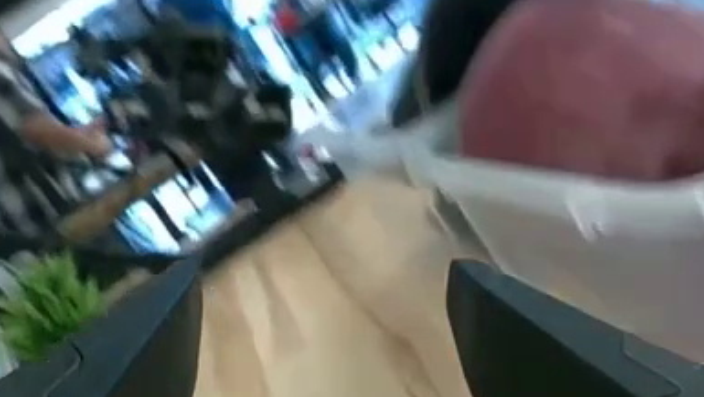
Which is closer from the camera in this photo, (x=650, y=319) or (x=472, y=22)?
(x=650, y=319)

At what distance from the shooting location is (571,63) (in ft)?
0.989

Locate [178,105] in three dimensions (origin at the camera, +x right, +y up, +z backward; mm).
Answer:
(-168, 90, -557)

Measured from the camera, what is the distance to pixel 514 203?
0.241 meters

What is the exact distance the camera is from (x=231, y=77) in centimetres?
59.6

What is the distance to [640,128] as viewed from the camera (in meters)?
0.277

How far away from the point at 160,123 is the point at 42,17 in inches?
147.67

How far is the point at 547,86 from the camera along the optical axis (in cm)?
30.2

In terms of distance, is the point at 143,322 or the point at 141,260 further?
the point at 141,260

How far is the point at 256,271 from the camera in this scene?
68.7 cm

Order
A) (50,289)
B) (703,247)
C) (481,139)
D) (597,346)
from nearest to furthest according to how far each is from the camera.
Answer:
(597,346) < (703,247) < (481,139) < (50,289)

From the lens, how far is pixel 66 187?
185.3cm

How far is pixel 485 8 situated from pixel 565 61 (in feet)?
0.207

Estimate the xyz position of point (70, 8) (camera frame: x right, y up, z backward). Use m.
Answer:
(-1.851, 1.253, -3.697)

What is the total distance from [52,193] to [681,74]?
6.164 feet

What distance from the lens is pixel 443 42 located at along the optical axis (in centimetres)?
34.3

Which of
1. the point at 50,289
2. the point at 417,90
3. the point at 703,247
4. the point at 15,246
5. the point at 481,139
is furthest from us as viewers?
the point at 15,246

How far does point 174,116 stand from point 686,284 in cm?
44.7

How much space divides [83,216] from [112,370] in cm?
181.4

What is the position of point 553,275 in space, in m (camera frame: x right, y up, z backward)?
(0.098, -0.038, -0.307)

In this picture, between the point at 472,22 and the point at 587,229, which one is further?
the point at 472,22

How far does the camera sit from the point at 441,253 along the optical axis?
1.695ft

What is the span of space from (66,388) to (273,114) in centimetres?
56.2
